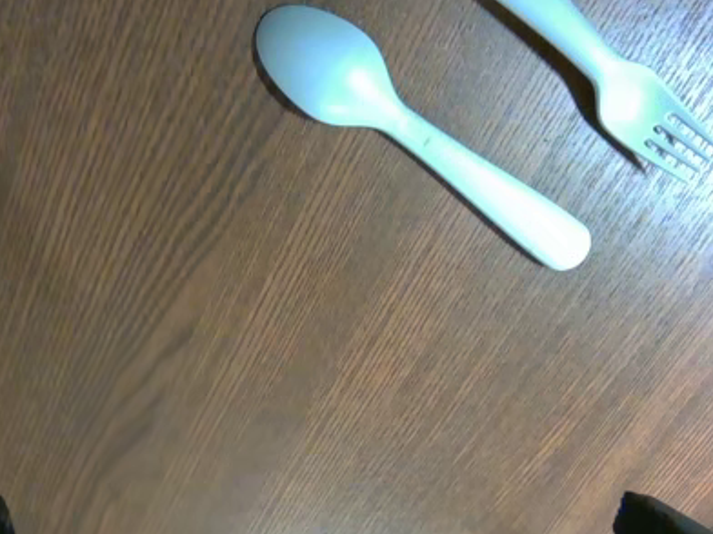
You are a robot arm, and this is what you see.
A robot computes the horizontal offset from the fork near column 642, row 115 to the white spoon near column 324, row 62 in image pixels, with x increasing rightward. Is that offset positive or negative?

negative

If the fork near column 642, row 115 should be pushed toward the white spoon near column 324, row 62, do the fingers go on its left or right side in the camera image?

right

